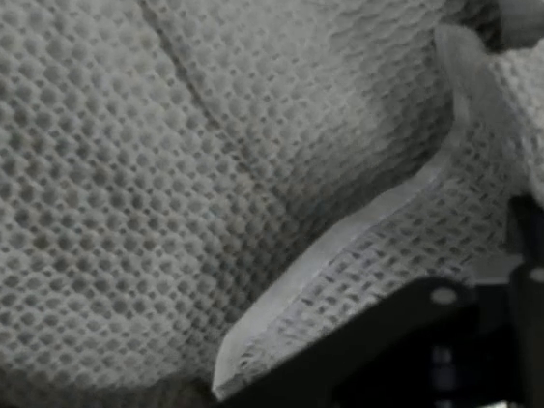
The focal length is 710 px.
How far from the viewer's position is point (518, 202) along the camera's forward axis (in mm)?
157

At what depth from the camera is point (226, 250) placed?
213 millimetres

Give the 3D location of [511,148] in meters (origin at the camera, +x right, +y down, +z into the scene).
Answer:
(0.058, -0.013, 0.164)

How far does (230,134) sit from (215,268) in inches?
1.57

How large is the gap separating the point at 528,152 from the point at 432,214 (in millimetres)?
34

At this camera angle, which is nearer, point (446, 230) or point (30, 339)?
point (446, 230)

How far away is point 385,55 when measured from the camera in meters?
0.198

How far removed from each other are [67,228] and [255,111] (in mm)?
59

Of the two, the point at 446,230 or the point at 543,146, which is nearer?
the point at 543,146

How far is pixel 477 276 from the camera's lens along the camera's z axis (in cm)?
12.5

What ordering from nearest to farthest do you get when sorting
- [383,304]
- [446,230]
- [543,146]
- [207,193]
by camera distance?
[383,304]
[543,146]
[446,230]
[207,193]

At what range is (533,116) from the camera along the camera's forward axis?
15.7 cm

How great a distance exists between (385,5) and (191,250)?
0.089 m

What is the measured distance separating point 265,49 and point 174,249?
62mm

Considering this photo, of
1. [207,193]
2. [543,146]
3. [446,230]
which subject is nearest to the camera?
[543,146]

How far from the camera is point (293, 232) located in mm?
216

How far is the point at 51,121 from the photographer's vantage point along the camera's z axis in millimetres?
197

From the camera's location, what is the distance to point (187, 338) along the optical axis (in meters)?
0.220

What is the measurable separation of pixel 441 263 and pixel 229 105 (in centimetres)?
7.3

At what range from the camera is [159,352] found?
0.720ft

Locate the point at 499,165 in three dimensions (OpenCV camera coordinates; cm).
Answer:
(5.7, -1.0, 17.2)

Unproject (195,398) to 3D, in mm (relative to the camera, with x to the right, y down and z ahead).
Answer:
(-22, 59, 229)

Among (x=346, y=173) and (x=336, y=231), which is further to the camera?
(x=346, y=173)
